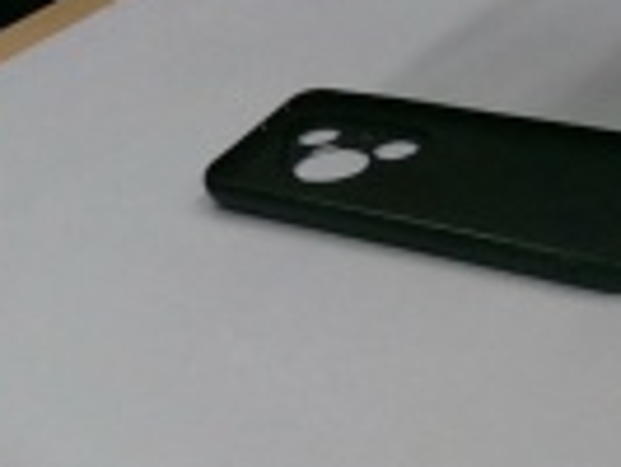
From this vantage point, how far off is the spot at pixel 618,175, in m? About 0.356 m.
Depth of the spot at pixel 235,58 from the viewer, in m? About 0.511 m.
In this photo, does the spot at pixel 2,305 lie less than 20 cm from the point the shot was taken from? No.
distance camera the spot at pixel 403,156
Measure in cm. About 39.0 cm.
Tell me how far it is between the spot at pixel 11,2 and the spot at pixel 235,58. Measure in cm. About 220.2 cm.
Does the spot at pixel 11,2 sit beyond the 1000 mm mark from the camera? Yes.
